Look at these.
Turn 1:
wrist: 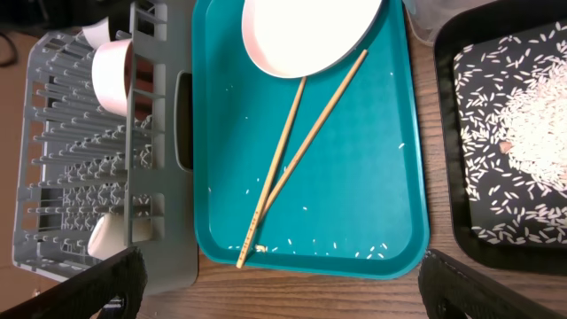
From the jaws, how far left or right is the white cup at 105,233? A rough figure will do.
23 cm left.
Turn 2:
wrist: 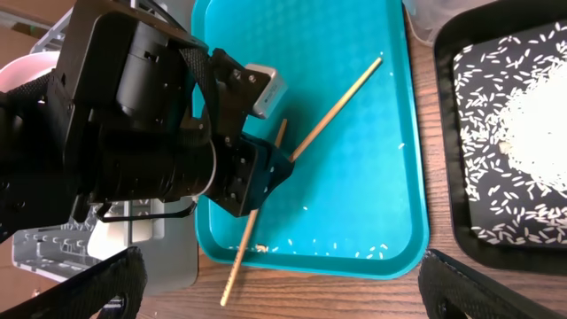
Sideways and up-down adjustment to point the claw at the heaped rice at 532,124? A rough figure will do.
19 cm right, 0 cm up.
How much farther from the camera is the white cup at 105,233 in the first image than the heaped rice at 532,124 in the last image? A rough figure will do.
15 cm.
